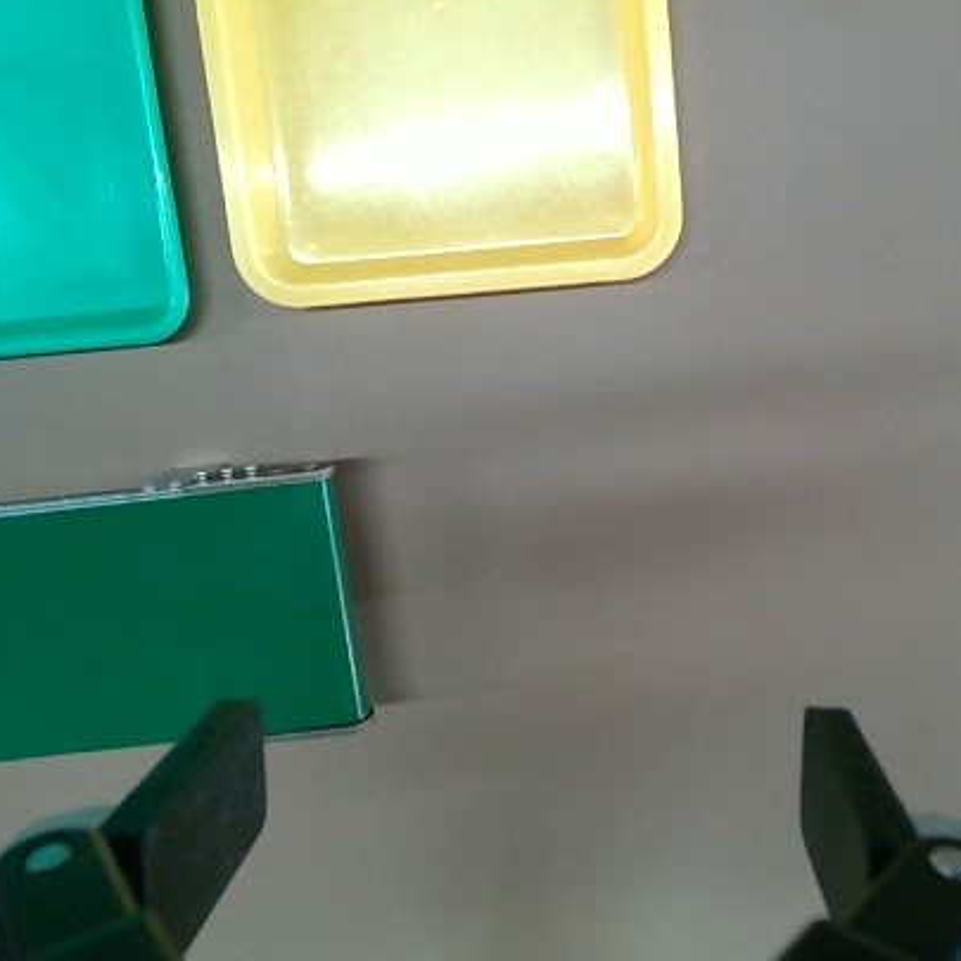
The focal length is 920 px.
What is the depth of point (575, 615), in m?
0.603
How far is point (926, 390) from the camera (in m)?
0.583
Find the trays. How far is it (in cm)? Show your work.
Position in the image: (430, 58)
Edges: (207, 68), (671, 32)
Size in the image = sqrt((671 - 207)^2 + (68 - 32)^2) = 465 px
Physical size: about 26.5 cm
Depth = focal length * physical size / size in the image = 920 * 26.5 / 465 = 52.4 cm
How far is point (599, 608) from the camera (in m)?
0.603
